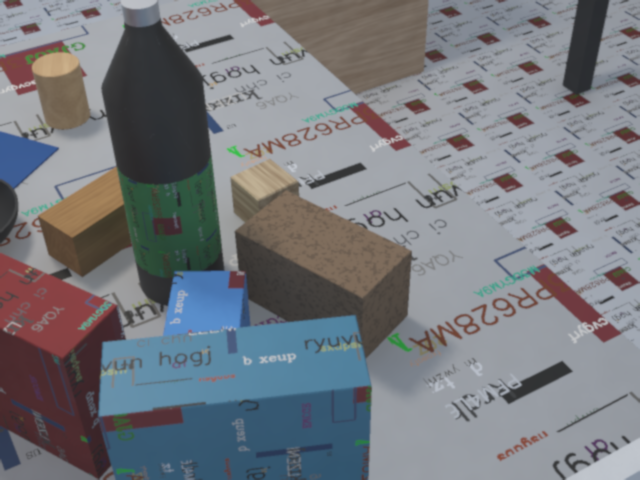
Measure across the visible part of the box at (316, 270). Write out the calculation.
Real span: about 18.5 cm
Endpoints: (235, 231), (407, 313)
Apparent span = sqrt((407 - 235)^2 + (313 - 231)^2) = 191 px
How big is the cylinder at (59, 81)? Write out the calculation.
Real span: about 9.5 cm
Endpoints: (52, 53), (71, 128)
Apparent span = sqrt((71 - 52)^2 + (128 - 53)^2) = 77 px
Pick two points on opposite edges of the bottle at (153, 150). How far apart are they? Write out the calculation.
Real span: about 8.4 cm
Endpoints: (115, 158), (209, 140)
Apparent span = sqrt((209 - 115)^2 + (158 - 140)^2) = 96 px
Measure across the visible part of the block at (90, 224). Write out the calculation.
Real span: about 7.8 cm
Endpoints: (71, 194), (111, 256)
Apparent span = sqrt((111 - 71)^2 + (256 - 194)^2) = 74 px
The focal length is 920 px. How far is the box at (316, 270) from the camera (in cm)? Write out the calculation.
Distance = focal length * real span / apparent span = 920 * 18.5 / 191 = 89.1 cm
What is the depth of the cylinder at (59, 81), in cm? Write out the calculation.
Distance = focal length * real span / apparent span = 920 * 9.5 / 77 = 113.5 cm
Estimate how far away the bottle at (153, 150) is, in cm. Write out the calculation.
Distance = focal length * real span / apparent span = 920 * 8.4 / 96 = 80.5 cm
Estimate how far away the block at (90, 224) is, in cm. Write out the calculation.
Distance = focal length * real span / apparent span = 920 * 7.8 / 74 = 97.0 cm
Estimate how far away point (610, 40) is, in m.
2.580
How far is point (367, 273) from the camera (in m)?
0.828
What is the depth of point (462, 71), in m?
2.468
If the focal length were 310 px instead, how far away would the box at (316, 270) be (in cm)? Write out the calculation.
Distance = focal length * real span / apparent span = 310 * 18.5 / 191 = 30.0 cm
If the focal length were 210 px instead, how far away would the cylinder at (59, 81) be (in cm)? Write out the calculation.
Distance = focal length * real span / apparent span = 210 * 9.5 / 77 = 25.9 cm
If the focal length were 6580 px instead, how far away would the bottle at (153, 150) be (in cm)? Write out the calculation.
Distance = focal length * real span / apparent span = 6580 * 8.4 / 96 = 575.8 cm
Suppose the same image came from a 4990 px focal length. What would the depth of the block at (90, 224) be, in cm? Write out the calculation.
Distance = focal length * real span / apparent span = 4990 * 7.8 / 74 = 526.0 cm
